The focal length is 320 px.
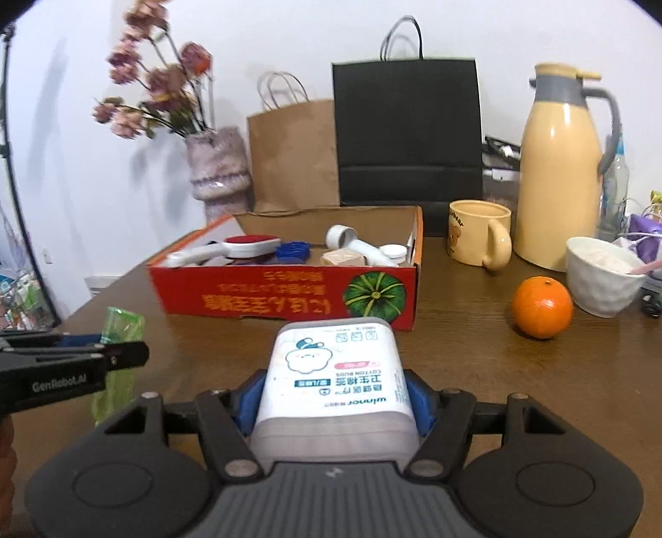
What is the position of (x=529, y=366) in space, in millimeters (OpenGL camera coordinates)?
(179, -83, -232)

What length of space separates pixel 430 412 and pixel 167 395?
253mm

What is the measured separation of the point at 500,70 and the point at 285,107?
0.451 meters

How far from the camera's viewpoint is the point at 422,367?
0.836 ft

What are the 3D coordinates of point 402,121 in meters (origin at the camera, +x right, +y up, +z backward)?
(0.120, 0.256, -0.493)

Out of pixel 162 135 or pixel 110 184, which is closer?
pixel 162 135

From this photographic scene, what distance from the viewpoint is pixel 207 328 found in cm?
34.5

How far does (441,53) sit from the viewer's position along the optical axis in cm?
50.1

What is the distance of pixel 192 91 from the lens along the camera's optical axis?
0.537m

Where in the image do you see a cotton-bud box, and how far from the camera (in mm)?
(334, 376), 105 mm

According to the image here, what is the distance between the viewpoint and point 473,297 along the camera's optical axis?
34.8 centimetres

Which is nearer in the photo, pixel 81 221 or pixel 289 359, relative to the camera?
pixel 289 359

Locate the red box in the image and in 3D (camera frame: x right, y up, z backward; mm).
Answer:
(288,291), at (-43, -23, -318)

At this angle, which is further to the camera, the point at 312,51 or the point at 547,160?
the point at 312,51

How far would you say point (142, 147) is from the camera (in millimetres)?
766

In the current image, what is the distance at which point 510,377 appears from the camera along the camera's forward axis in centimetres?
22.6

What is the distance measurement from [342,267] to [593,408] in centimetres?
26.1

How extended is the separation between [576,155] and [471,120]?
7.58 inches

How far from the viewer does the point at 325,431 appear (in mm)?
86
